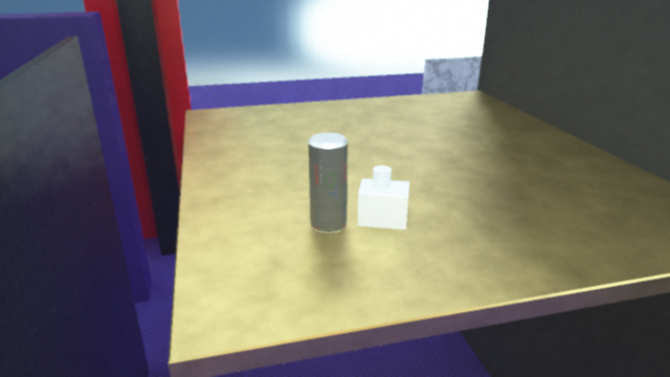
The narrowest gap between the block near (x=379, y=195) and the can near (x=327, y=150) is 1.5 cm.
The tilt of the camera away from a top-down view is 65 degrees.
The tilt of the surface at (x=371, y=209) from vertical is 0 degrees.
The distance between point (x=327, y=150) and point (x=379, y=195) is 10.7 cm.
